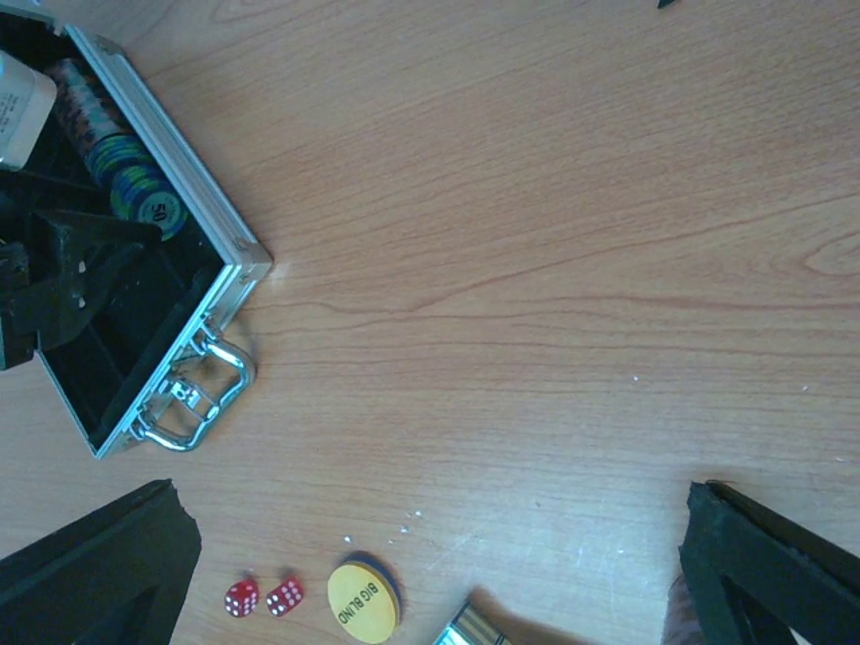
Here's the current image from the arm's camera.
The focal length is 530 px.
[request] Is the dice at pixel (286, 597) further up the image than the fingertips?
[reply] no
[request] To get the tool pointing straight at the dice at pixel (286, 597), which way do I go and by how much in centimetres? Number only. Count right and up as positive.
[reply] -9.3, -22.4
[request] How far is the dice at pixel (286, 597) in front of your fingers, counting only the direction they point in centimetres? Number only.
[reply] 14.5
